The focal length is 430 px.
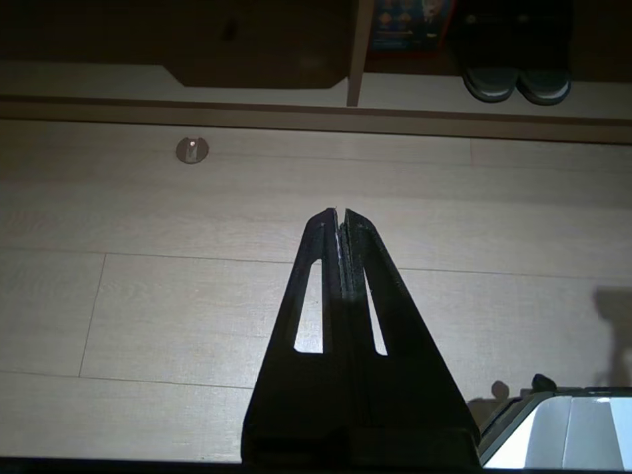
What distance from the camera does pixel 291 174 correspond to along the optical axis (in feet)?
2.509

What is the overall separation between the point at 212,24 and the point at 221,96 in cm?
15.6

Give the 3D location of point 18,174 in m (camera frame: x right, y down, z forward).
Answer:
(-0.533, -0.112, 0.757)

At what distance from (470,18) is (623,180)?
38.4 cm

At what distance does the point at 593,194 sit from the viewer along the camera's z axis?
761mm

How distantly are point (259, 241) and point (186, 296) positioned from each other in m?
0.146

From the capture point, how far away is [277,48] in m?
0.763

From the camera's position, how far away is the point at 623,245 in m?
0.731

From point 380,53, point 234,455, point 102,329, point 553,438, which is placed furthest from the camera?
point 380,53

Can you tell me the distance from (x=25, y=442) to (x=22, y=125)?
0.553 m

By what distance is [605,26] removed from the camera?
783 millimetres

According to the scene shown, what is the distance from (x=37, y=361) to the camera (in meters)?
0.651

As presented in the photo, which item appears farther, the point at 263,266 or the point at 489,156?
the point at 489,156

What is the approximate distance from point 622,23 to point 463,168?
37.9 centimetres

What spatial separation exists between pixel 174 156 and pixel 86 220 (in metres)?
0.185

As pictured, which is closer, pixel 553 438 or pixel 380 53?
pixel 553 438

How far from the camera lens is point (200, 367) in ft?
2.130

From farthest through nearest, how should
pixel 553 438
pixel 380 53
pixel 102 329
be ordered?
pixel 380 53, pixel 102 329, pixel 553 438

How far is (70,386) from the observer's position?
639 millimetres

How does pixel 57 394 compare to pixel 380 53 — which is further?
pixel 380 53

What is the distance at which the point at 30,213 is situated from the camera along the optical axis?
733mm

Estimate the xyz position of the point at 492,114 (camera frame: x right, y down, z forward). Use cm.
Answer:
(28.8, -20.1, 72.4)

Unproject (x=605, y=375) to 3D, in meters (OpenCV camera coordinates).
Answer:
(0.432, 0.207, 0.660)
